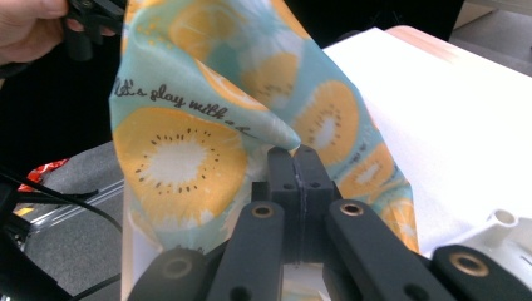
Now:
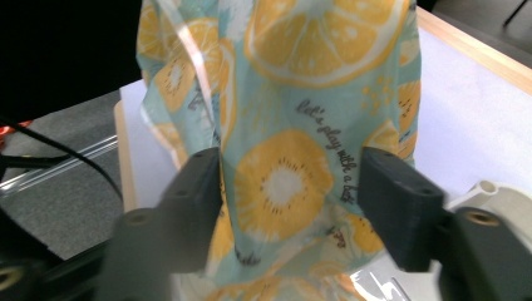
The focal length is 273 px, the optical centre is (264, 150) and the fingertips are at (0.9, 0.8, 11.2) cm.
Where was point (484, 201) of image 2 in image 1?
[505, 234]
